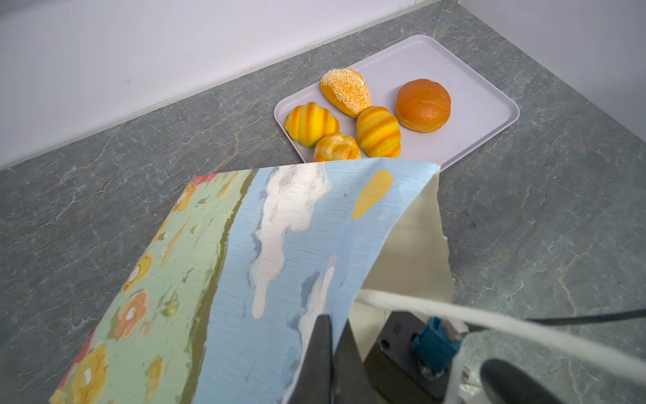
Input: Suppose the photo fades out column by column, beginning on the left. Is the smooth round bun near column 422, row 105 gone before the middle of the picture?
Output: No
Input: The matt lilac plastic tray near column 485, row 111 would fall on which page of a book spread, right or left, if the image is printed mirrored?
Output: Left
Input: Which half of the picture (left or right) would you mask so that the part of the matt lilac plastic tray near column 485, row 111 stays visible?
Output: Left
